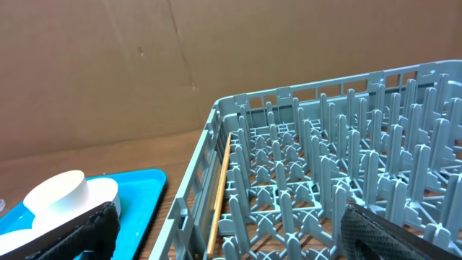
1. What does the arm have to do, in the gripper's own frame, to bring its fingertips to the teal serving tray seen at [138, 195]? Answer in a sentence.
The hand-frame displacement from the fingertips to the teal serving tray seen at [138, 195] is 6.6in to the left, 8.5in down and 10.4in forward.
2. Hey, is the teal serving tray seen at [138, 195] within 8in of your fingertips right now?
Nope
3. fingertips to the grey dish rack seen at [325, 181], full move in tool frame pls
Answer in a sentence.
In gripper coordinates, the offset from the fingertips to the grey dish rack seen at [325, 181] is 4.6in to the right, 4.2in down and 6.5in forward.
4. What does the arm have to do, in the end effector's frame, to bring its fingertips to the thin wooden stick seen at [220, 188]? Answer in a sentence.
Measured from the fingertips in the gripper's frame, the thin wooden stick seen at [220, 188] lies 0.6in to the left, 6.3in down and 8.5in forward.
